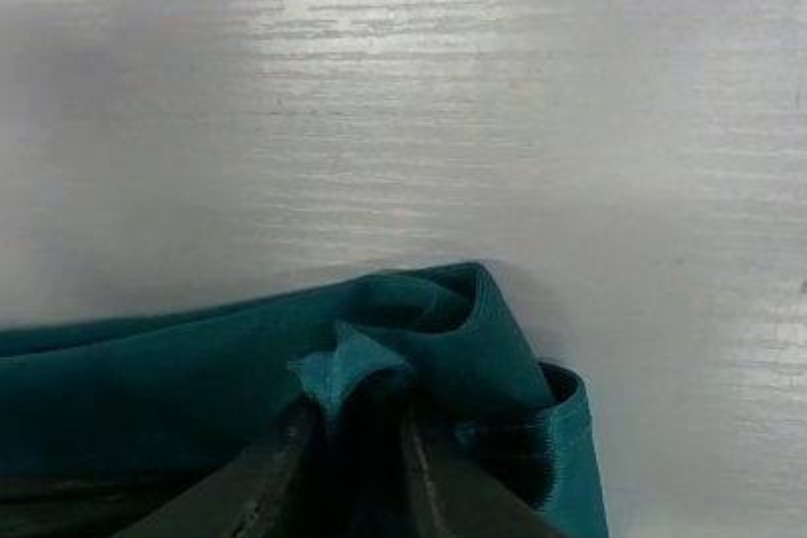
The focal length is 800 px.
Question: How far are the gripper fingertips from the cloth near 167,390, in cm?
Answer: 4.3

